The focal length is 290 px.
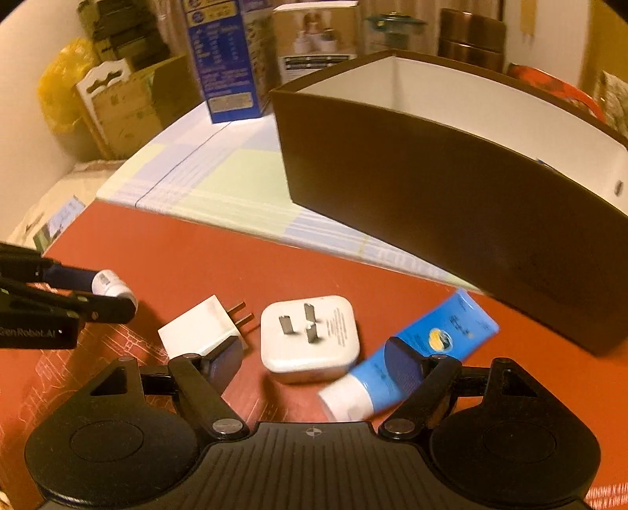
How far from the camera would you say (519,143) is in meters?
0.28

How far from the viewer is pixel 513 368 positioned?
0.07 meters

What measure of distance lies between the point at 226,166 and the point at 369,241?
215 mm

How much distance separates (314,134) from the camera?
7.97 inches

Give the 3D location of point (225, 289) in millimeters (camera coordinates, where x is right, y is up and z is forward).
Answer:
(-71, -14, 230)

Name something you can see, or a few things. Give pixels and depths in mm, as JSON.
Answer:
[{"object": "square white charger", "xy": [310, 338], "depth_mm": 165}]

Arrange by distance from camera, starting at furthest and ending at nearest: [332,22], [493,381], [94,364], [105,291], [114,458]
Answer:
[332,22] → [94,364] → [105,291] → [493,381] → [114,458]

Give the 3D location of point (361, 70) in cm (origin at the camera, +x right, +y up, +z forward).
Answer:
(5.5, 22.8, 27.3)

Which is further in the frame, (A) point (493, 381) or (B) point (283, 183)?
(B) point (283, 183)

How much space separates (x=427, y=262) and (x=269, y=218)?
14.8 cm

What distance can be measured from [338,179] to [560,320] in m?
0.21

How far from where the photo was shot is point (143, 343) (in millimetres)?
202

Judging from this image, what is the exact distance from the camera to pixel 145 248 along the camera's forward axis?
27.1 centimetres

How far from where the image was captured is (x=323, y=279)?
0.23 meters

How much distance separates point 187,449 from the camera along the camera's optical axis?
0.154 ft

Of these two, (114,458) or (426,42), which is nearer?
(114,458)

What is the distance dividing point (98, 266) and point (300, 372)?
26.0 cm

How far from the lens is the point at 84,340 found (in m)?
0.20
